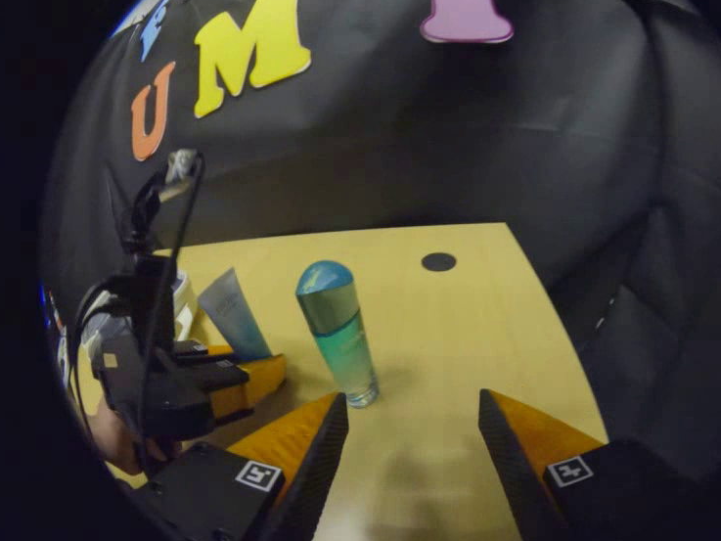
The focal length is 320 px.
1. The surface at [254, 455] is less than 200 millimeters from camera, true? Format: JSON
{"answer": true}
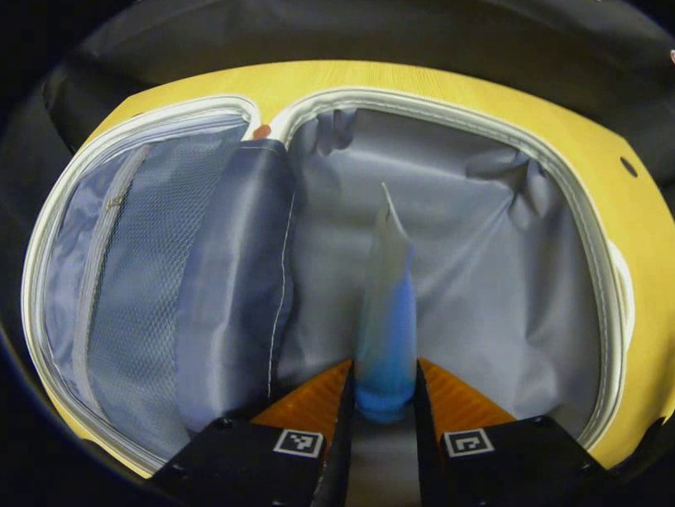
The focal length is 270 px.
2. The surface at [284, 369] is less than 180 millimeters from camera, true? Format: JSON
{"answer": true}
